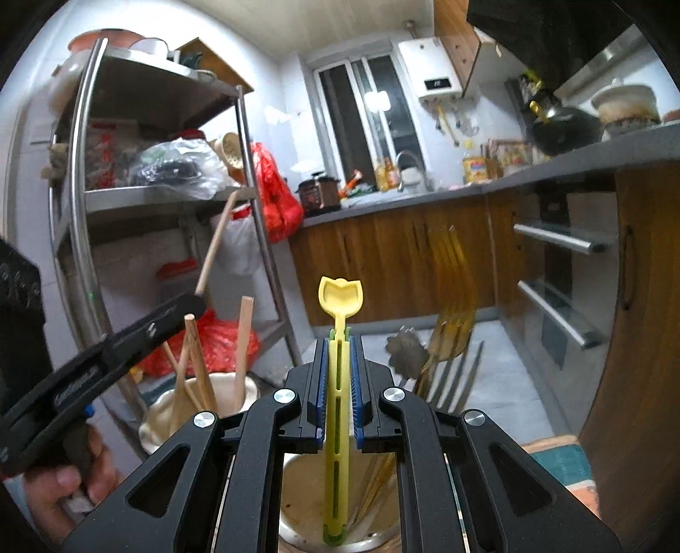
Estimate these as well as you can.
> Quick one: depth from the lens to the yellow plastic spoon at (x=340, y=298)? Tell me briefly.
It's about 15 cm away.
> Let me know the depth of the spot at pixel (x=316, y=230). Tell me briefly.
Its depth is about 154 cm.
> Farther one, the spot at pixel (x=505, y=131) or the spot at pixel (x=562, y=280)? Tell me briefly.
The farther one is the spot at pixel (x=505, y=131).
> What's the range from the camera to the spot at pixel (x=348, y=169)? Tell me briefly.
It's roughly 205 cm from the lens.
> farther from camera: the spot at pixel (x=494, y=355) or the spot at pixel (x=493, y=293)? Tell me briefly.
The spot at pixel (x=493, y=293) is the farther one.
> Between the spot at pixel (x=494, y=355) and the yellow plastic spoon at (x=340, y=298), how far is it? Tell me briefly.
The distance is about 121 cm.
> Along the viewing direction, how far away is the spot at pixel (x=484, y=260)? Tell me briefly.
The camera is 129 cm from the spot at pixel (x=484, y=260).
